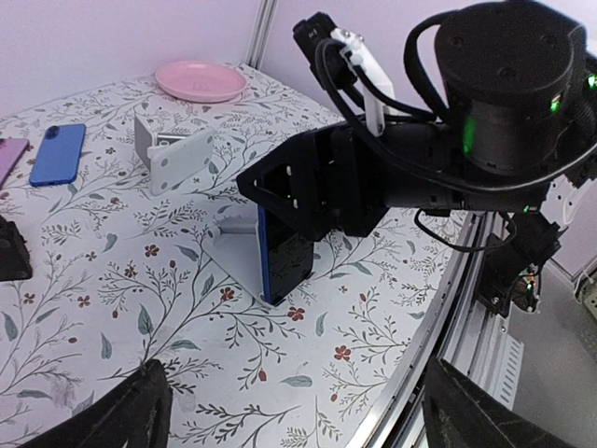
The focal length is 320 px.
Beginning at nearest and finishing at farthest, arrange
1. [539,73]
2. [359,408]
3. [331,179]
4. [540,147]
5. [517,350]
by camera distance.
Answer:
[539,73]
[540,147]
[331,179]
[359,408]
[517,350]

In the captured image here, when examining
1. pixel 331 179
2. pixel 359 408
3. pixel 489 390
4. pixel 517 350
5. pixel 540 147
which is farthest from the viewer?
pixel 517 350

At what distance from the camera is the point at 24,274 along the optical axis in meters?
0.237

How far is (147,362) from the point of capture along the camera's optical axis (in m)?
0.238

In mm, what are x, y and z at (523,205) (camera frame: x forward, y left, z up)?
(148, -129, 8)

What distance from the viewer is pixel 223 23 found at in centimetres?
68.0

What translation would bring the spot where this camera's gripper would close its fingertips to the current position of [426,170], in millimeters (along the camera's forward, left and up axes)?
(61, -68, 77)

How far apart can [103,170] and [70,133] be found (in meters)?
0.112

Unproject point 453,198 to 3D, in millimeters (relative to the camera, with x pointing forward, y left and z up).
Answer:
(171, -93, 12)

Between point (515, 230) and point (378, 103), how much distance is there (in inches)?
14.50

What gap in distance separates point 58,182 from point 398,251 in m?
0.477

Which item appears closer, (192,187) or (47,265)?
(47,265)

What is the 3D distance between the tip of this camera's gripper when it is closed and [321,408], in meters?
0.200

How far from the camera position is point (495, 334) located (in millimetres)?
367

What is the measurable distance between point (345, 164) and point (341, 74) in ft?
0.208

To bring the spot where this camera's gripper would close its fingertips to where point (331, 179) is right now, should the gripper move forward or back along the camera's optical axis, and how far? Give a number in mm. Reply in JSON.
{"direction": "forward", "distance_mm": 89}

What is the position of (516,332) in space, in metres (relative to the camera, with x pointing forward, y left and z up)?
(0.380, -0.333, -0.170)

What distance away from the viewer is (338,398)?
264mm

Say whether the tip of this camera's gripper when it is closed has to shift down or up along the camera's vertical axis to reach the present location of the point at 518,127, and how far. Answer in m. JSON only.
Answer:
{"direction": "up", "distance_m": 0.085}

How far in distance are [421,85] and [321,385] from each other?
26.0 cm

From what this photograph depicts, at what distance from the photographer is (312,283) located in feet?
1.161

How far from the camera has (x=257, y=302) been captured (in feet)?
1.036

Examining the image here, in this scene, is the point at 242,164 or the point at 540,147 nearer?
the point at 540,147

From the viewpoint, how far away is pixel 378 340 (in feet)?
1.056

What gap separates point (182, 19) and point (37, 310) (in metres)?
0.642

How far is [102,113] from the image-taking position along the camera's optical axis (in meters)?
0.471
